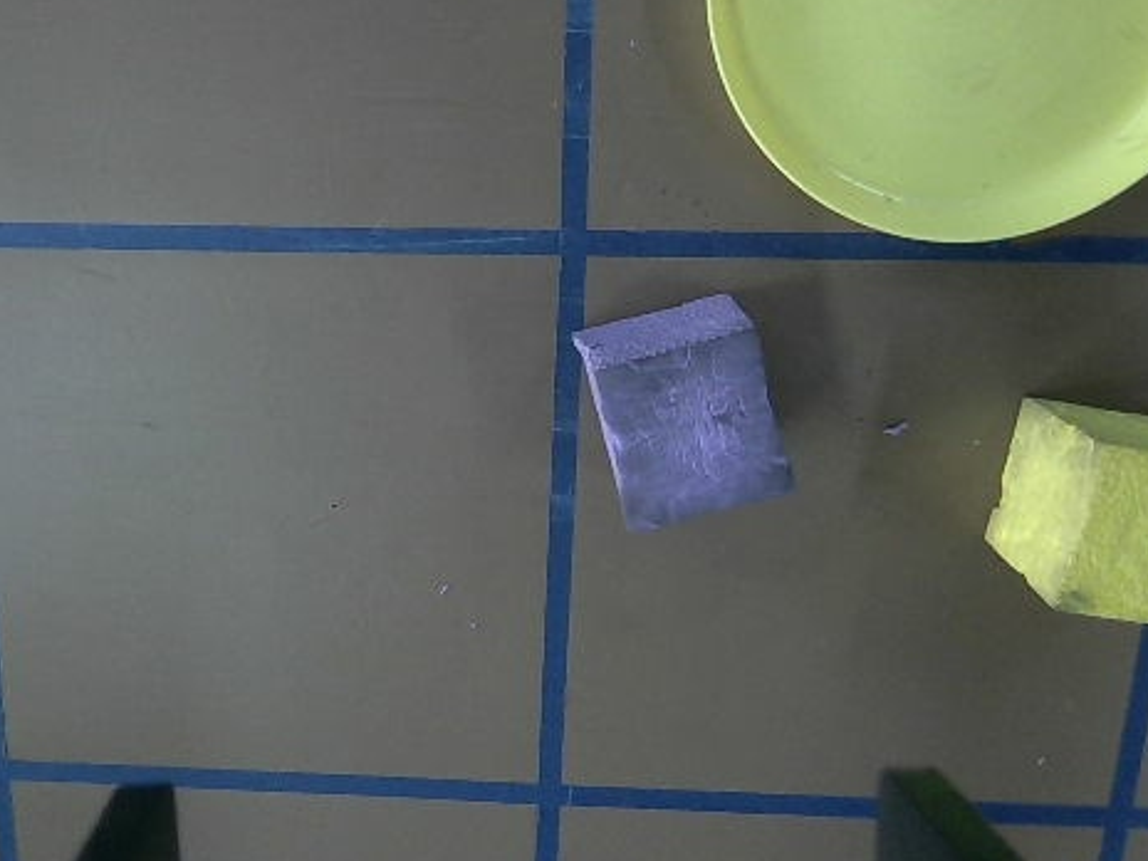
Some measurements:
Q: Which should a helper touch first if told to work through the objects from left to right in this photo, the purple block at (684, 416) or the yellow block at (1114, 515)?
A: The purple block.
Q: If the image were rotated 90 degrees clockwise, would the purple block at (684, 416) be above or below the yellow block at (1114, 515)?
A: Above.
